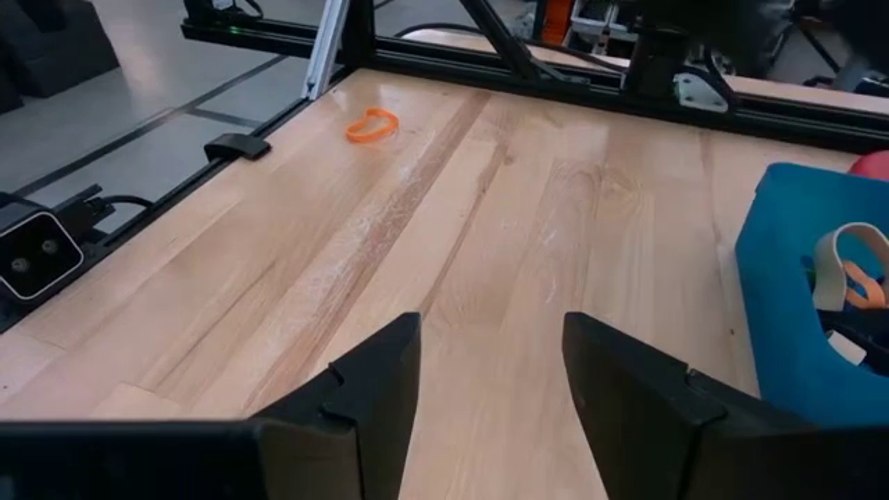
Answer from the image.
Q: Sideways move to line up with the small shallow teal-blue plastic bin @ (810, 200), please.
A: 9.9 inches to the right
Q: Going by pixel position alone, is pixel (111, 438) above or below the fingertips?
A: below
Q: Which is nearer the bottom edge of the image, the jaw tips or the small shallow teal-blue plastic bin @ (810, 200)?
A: the jaw tips
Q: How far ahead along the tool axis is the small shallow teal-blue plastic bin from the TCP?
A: 8.7 inches
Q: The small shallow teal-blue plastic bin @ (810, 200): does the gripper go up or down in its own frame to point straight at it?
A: down
